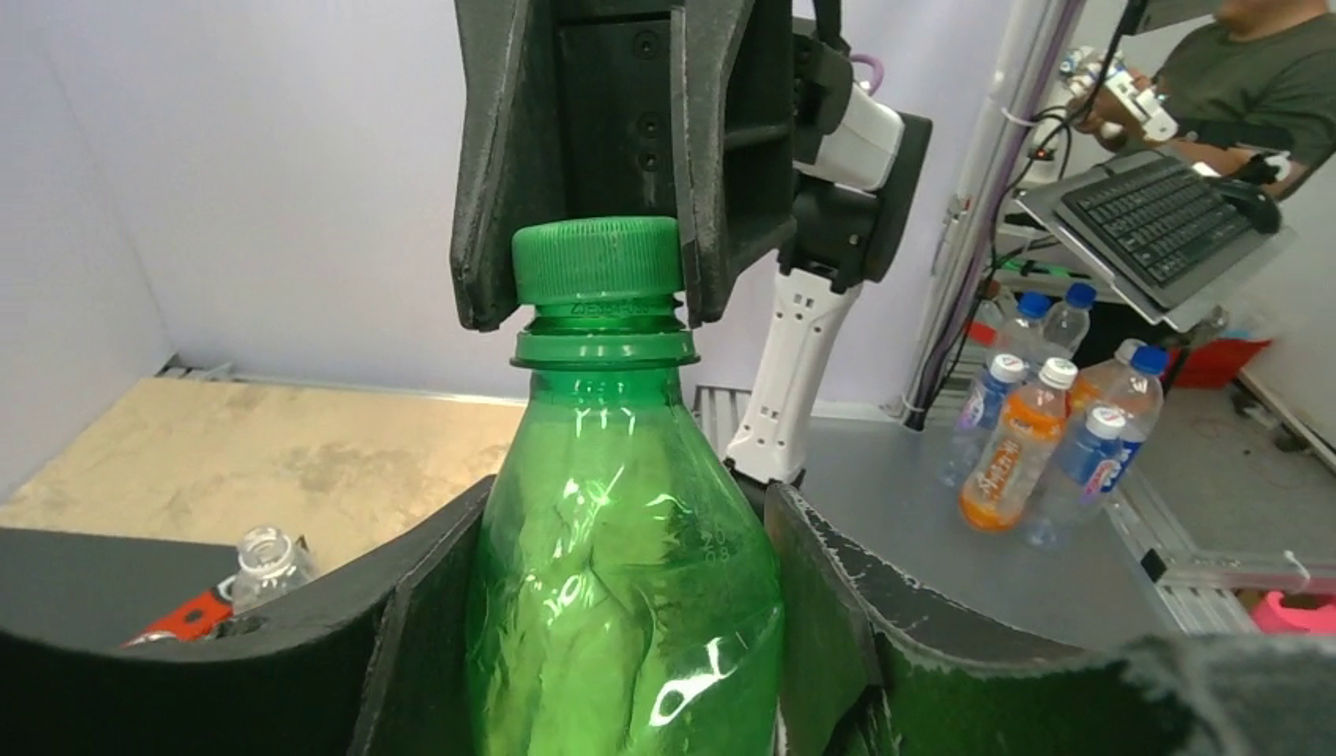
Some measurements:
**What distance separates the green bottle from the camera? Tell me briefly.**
Looks like 4.0 inches.

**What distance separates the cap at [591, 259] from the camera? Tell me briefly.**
Looks like 4.1 inches.

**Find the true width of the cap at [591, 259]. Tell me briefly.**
Close to 0.5 inches.

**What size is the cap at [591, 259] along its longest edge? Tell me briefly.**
Around 1.0 inches, longest side.

